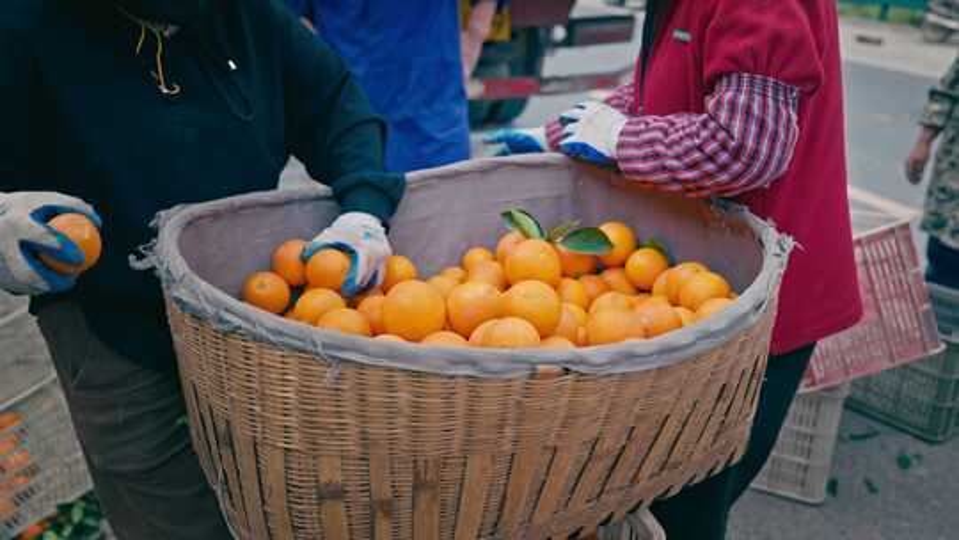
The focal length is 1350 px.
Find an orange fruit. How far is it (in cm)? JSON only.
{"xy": [414, 309], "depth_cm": 177.4}
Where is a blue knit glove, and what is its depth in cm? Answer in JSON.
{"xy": [357, 247], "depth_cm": 186.9}
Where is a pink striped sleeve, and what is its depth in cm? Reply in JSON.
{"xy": [716, 141], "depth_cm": 181.0}
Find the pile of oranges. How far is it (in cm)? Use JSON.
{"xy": [503, 293], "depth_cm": 185.2}
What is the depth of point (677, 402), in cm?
163.0
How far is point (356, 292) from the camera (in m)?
1.882
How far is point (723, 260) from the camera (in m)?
1.989
